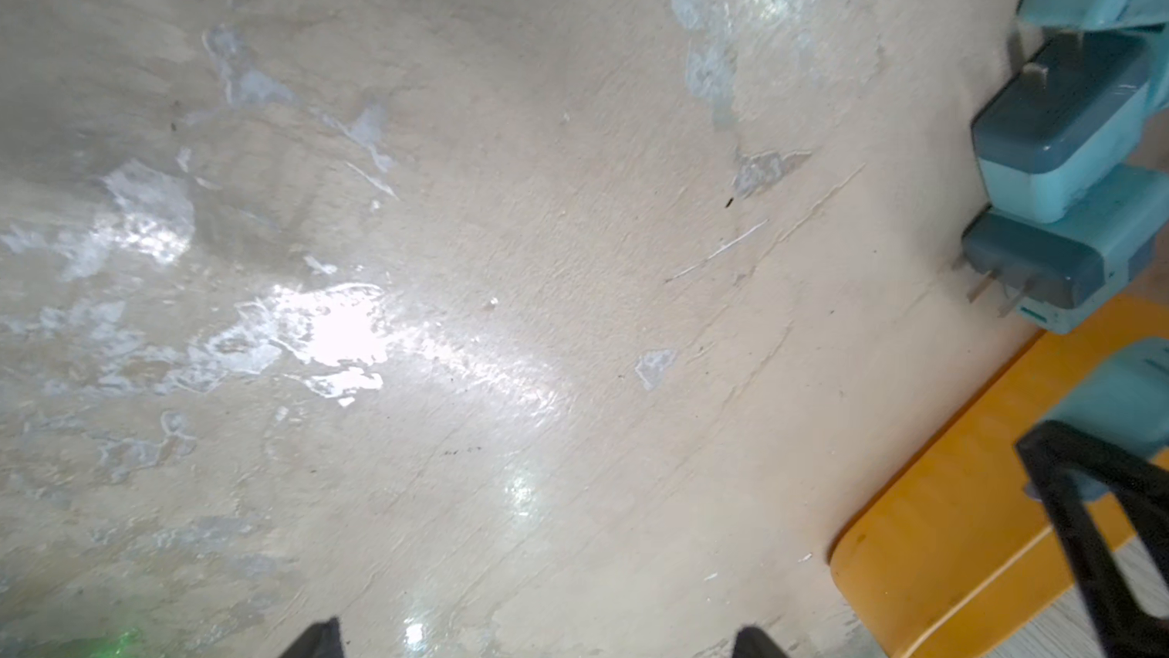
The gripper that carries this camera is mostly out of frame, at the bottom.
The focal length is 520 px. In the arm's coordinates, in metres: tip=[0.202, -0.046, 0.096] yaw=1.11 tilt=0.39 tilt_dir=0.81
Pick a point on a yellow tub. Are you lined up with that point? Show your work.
Yellow tub: at (948, 561)
Spot straight below the gripper: (447, 385)
Error right in the picture: about 0.258 m
Error up in the picture: about -0.155 m
Picture right, in the arm's axes = (cos(yaw), sin(yaw)) = (cos(1.11), sin(1.11)) = (0.445, 0.896)
Picture up, in the arm's axes = (-sin(yaw), cos(yaw)) = (-0.896, 0.445)
Move = error right * picture right + error up * picture up = 0.258 * (0.445, 0.896) + (-0.155) * (-0.896, 0.445) = (0.254, 0.162) m
Goal = tip + move = (0.202, -0.046) + (0.254, 0.162) = (0.456, 0.116) m
Distance to move = sqrt(0.254^2 + 0.162^2) = 0.301 m
Lined up (within 0.02 m)? 0.301 >= 0.02, so no
